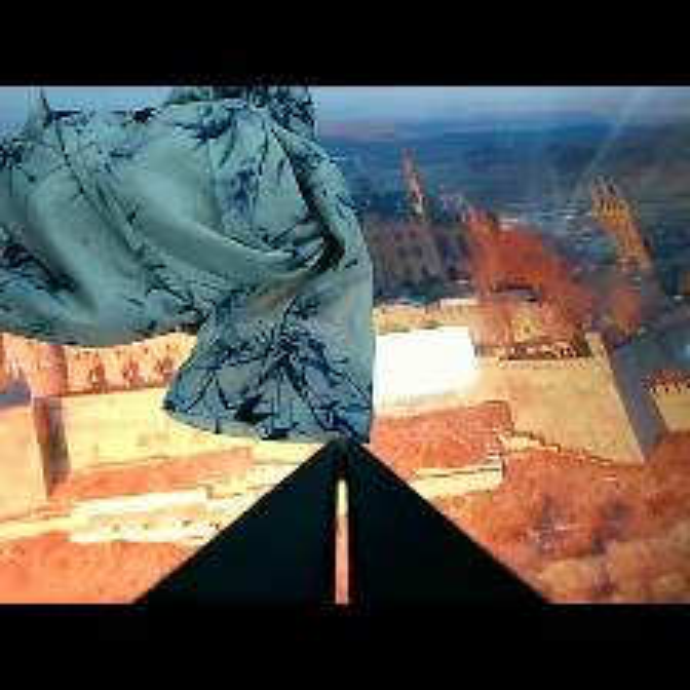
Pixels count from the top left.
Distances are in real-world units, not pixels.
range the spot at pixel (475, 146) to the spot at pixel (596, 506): 34.2 centimetres.
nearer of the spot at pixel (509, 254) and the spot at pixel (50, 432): The spot at pixel (50, 432).
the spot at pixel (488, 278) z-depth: 63.3 centimetres.
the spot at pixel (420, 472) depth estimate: 55.1 centimetres.
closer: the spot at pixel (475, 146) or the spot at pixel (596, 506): The spot at pixel (596, 506).
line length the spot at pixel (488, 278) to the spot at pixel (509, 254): 3.6 centimetres.
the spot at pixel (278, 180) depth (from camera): 55.4 centimetres.
